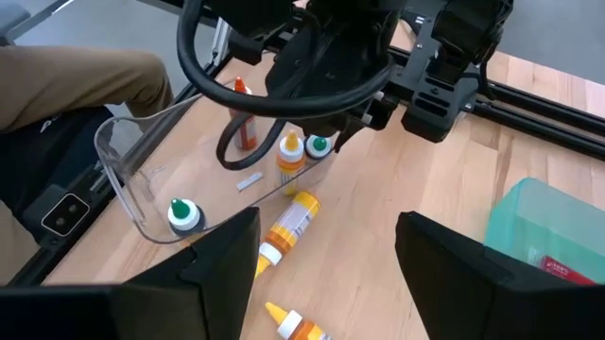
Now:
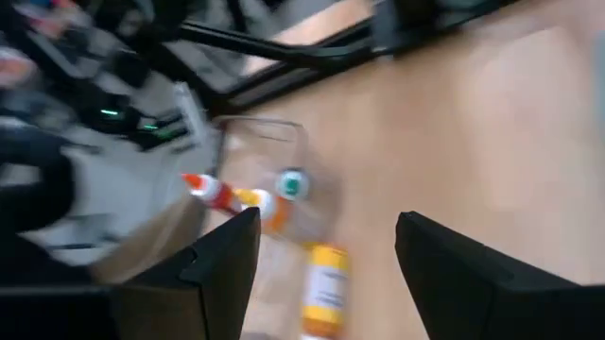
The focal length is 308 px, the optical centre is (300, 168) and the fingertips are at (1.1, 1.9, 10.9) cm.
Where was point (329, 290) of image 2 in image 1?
[296, 222]
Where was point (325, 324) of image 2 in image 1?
[283, 242]
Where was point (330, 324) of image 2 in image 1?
[286, 243]
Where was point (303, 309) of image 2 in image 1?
[271, 225]
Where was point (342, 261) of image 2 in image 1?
[314, 208]
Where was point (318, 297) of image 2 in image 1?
[286, 223]
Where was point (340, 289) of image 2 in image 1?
[303, 225]
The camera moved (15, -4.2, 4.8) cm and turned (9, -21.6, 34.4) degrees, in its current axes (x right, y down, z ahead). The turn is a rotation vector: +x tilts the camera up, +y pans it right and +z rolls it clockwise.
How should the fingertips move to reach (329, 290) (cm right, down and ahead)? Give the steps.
Match in image 1: (296, 222)
Lens distortion: small
Without the rotation = (296, 222) rotated by (-9, 21.6, -34.4) degrees = (465, 233)
Disparity in x = 465 - 329 = 136 px
Pixels from centre = 465 - 300 = 165 px
Depth = (focal length × move right - pixels from centre × move ahead) / disparity = (308 × 15 - 165 × 4.8) / 136 = (4620 - 792) / 136 = 3828 / 136 = 28.1 cm
Right of the camera = (x - centre x) × depth / focal length = (329 - 300) × 28.1 / 308 = 2.6 cm
Down from the camera = (y - centre y) × depth / focal length = (290 - 168) × 28.1 / 308 = 11.1 cm
Offset = (right, down, depth) - fingertips = (2.6, 11.1, 28.1) - (1.1, 1.9, 10.9) = (1.5, 9.2, 17.2) cm
Between the fingers? no
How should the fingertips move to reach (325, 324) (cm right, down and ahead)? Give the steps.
Match in image 1: (283, 242)
Lens distortion: small
Without the rotation = (283, 242) rotated by (-9, 21.6, -34.4) degrees = (466, 261)
Disparity in x = 466 - 325 = 141 px
Pixels from centre = 466 - 300 = 166 px
Depth = (focal length × move right - pixels from centre × move ahead) / disparity = (308 × 15 - 166 × 4.8) / 141 = (4620 - 796.8) / 141 = 3823.2 / 141 = 27.1 cm
Right of the camera ≈ 2.2 cm
Down from the camera ≈ 13.9 cm
Offset = (right, down, depth) - fingertips = (2.2, 13.9, 27.1) - (1.1, 1.9, 10.9) = (1.1, 12.0, 16.2) cm
Between the fingers? no
